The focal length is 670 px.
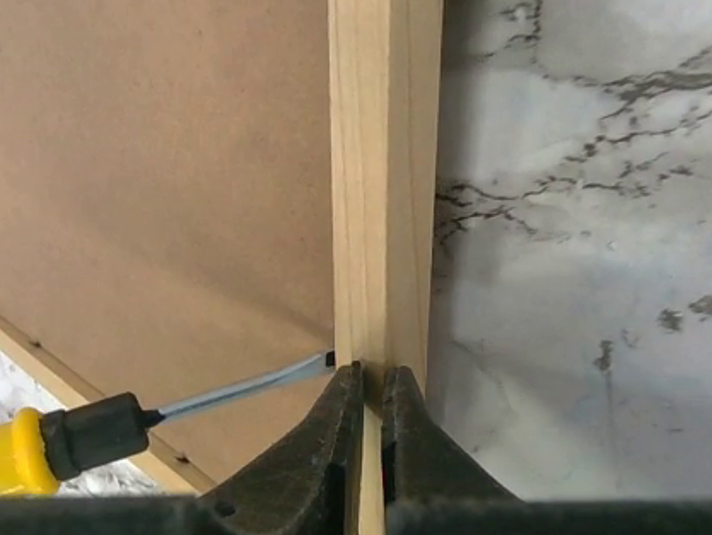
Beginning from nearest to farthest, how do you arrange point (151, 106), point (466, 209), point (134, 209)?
point (466, 209) < point (151, 106) < point (134, 209)

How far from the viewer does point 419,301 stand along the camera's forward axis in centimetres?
14.8

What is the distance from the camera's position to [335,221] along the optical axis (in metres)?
0.144

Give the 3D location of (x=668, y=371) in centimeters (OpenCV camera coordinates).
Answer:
(6.2, 2.1, 12.8)

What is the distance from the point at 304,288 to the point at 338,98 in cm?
5.8

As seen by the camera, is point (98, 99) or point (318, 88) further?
point (98, 99)

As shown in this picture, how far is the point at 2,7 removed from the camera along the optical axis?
26.8cm

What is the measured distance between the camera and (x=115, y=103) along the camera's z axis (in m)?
0.228

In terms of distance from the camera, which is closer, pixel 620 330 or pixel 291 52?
pixel 620 330

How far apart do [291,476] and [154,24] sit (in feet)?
0.514

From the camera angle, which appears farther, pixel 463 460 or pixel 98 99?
pixel 98 99

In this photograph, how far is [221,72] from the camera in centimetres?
18.3

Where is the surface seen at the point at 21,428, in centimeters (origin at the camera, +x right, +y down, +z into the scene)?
(-6.4, 3.1, 13.1)

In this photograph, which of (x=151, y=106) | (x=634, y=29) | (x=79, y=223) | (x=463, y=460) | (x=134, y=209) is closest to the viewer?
(x=463, y=460)

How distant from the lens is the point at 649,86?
4.82 inches

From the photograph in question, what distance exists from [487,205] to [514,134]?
1.7cm

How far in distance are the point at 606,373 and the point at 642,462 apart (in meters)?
0.020

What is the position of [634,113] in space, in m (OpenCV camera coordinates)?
(0.053, -0.029, 0.125)

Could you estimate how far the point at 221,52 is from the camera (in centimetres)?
18.1

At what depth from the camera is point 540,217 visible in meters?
0.143

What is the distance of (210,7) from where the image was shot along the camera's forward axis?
0.179 m

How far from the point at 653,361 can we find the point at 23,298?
0.300 metres

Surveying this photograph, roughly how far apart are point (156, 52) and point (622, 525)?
7.88 inches
